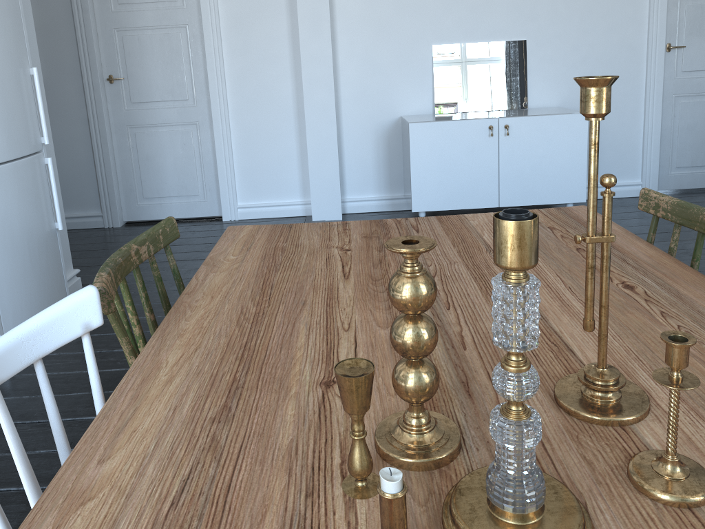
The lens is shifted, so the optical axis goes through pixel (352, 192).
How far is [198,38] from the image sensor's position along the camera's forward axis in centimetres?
450

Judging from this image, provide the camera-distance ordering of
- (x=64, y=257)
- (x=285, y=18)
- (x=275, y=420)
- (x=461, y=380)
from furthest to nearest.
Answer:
(x=285, y=18) → (x=64, y=257) → (x=461, y=380) → (x=275, y=420)

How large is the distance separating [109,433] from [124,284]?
18.8 inches

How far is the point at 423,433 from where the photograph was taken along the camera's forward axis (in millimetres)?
684

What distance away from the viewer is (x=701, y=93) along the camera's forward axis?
4647 millimetres

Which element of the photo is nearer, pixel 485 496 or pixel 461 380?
pixel 485 496

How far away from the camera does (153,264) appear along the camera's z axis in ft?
4.32

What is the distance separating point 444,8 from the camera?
443 cm

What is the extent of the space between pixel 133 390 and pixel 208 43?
12.8 ft

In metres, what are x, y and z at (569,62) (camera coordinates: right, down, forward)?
(1.62, -0.97, 4.53)

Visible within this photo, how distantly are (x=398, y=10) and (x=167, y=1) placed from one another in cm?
170

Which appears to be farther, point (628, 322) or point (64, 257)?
point (64, 257)

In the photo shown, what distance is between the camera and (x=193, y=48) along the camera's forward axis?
4512mm

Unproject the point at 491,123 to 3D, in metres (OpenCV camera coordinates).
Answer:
(0.93, -0.46, 4.05)

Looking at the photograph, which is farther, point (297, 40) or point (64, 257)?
point (297, 40)

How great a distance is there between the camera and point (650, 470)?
0.62 metres

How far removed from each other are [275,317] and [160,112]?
385 centimetres

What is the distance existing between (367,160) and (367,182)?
0.18m

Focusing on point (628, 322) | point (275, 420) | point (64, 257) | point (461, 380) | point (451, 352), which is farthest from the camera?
point (64, 257)

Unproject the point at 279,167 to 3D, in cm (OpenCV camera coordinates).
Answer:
(-56, -19, 465)

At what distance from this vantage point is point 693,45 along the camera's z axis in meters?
4.57

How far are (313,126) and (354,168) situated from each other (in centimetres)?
50

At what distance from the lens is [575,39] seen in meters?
4.49
